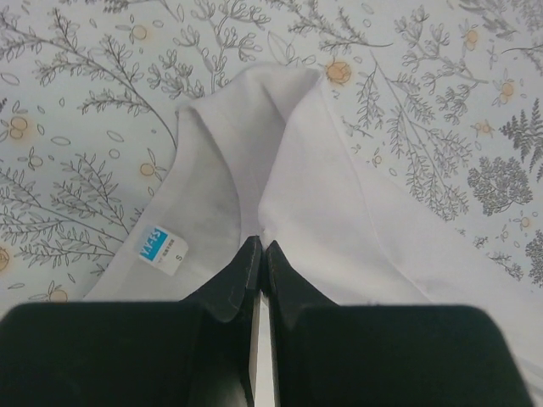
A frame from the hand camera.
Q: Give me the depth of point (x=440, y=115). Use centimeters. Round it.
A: 28 centimeters
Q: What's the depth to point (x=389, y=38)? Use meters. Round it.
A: 0.26 meters
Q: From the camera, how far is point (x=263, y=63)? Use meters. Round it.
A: 0.24 meters
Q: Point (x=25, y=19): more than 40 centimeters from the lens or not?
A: No
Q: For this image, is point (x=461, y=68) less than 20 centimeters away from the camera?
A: No
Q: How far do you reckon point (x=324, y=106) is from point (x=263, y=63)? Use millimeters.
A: 54 millimeters
